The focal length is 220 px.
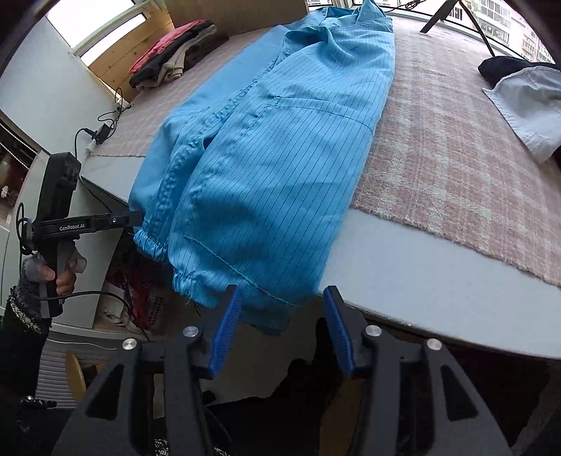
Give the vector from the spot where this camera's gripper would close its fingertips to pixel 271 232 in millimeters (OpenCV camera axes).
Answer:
(-8, -36, 18)

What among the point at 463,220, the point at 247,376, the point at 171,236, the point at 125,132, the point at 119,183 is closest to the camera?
the point at 463,220

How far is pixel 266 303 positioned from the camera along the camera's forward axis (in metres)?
0.154

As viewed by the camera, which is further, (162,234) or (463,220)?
(162,234)

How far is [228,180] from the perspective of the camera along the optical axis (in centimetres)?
16.0

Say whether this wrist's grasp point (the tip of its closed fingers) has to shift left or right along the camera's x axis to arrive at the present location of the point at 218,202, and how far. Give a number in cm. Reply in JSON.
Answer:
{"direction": "left", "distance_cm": 4.9}

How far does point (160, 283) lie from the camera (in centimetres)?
104.6

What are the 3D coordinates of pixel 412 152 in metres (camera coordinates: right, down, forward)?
(0.121, -0.073, 0.161)

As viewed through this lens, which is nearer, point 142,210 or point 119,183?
point 142,210

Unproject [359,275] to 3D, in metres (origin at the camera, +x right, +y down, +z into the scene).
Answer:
(0.056, 0.031, 0.144)

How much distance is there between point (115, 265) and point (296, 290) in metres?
1.041

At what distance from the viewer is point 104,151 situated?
43.4cm

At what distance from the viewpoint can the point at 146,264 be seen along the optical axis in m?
0.957

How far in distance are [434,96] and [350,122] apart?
0.518 feet

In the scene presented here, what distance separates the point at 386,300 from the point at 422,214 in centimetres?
7.2

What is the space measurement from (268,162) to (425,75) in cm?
28.4

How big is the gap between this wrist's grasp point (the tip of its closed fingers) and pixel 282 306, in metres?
0.031

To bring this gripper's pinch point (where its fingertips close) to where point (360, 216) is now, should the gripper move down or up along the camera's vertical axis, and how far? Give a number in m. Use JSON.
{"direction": "up", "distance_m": 0.048}

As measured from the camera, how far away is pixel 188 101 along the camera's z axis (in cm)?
26.7

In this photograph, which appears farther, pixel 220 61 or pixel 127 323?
pixel 127 323

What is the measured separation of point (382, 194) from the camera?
0.158m

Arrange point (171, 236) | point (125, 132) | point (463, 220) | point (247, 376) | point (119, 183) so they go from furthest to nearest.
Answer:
point (247, 376) → point (125, 132) → point (119, 183) → point (171, 236) → point (463, 220)

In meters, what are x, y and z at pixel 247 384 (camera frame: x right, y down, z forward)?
(-0.161, 0.736, 0.837)

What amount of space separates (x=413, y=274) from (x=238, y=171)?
0.152 m

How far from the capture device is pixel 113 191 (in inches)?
11.86

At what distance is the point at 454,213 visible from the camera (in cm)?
13.1

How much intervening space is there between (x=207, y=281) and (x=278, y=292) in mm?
58
